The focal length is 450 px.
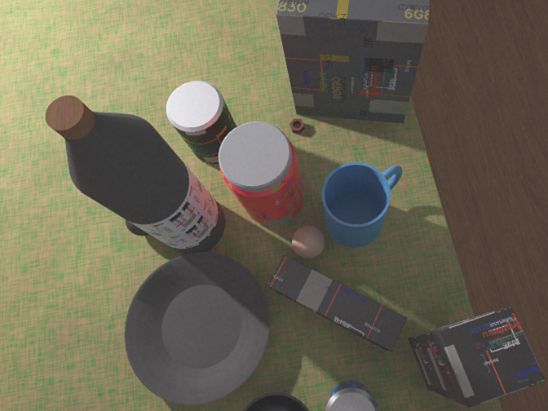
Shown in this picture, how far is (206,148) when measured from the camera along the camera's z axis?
0.616 metres

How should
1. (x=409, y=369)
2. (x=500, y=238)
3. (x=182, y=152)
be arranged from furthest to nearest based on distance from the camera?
(x=500, y=238), (x=182, y=152), (x=409, y=369)

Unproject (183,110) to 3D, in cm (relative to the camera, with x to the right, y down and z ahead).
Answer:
(-11.3, -12.0, 57.6)

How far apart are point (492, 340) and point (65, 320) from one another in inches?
21.11

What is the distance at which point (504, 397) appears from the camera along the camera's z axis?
1142 millimetres

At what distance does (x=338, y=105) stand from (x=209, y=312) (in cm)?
33.4

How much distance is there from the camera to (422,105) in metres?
1.440

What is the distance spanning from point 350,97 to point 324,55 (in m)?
0.092

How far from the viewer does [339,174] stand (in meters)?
0.539

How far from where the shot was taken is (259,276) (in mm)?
607

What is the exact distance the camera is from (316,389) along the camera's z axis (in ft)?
1.809

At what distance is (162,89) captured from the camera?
72.5 centimetres

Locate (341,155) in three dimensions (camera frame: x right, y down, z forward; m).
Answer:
(0.097, -0.073, 0.644)

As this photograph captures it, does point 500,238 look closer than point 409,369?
No

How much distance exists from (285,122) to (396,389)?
39.7 centimetres

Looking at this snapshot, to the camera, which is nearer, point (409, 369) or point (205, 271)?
point (409, 369)

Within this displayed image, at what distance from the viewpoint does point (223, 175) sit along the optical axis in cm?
51.8
